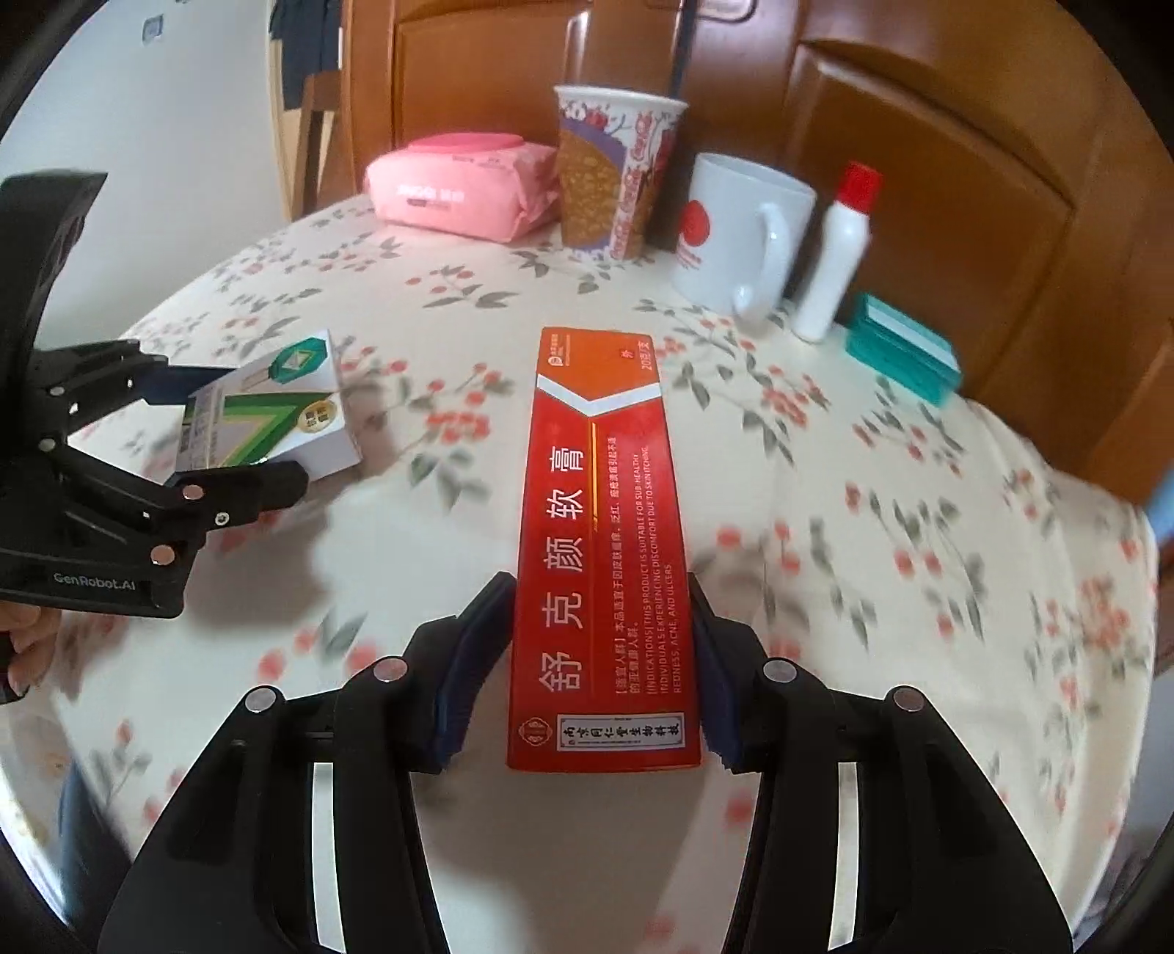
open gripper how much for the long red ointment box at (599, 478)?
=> 3.9 cm
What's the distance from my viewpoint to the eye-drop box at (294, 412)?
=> 13.9 cm
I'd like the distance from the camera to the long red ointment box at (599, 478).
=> 11.3 cm
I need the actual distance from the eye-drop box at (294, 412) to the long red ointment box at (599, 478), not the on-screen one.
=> 11.4 cm
